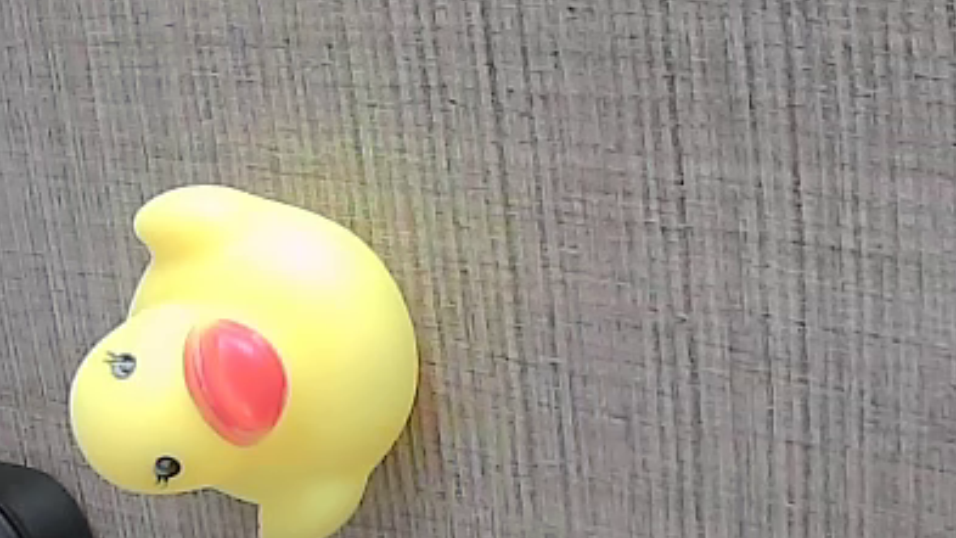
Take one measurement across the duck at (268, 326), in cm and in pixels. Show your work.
Actual size ~ 3.2 cm
Edge pixels: (207, 487), (312, 212)
Size in the image = sqrt((312 - 207)**2 + (487 - 212)**2) = 294 px
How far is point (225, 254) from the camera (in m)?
0.140
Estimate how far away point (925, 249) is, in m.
0.110
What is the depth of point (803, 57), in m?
0.110
